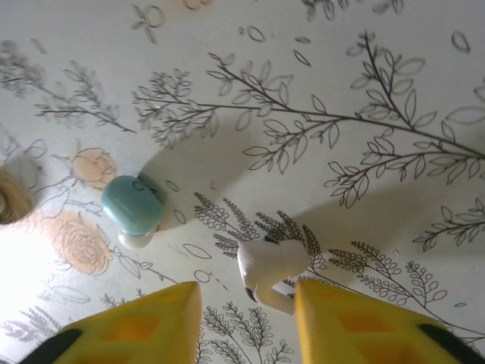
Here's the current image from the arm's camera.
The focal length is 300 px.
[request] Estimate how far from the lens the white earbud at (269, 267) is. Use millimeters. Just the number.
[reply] 93
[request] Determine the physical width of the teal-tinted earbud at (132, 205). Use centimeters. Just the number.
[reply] 1.7
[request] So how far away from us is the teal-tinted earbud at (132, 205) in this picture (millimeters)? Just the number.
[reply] 96
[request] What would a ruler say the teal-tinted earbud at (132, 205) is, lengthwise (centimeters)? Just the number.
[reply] 2.5
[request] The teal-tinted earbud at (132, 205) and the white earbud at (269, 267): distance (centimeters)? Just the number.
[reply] 4.8
